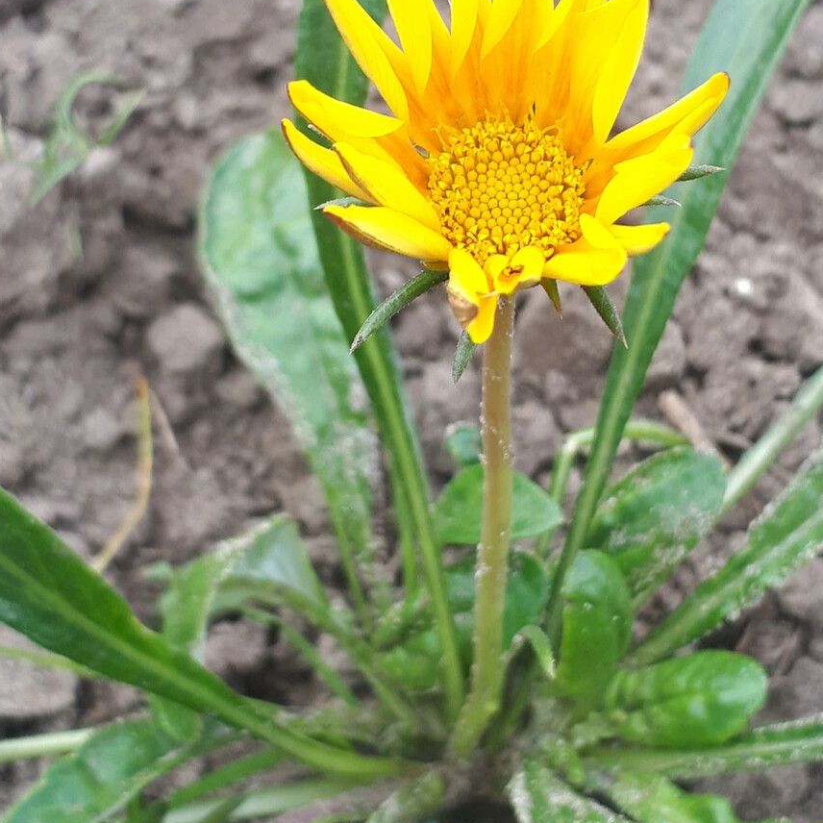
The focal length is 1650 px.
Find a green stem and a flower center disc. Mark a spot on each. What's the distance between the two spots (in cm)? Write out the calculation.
Green stem: pixel (491, 535), depth ≈ 24.3 cm
Flower center disc: pixel (506, 190), depth ≈ 23.1 cm
Difference in the image plane ≈ 5.0 cm
Depth difference = 24.3 − 23.1 = 1.2 cm
Total distance = √(difference in the image plane² + depth difference²) = √(5.0² + 1.2²) = 5.1 cm
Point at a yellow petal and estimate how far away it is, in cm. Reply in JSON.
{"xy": [517, 7], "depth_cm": 22.7}
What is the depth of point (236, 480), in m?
0.34
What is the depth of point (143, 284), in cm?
35.2
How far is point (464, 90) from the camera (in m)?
0.24
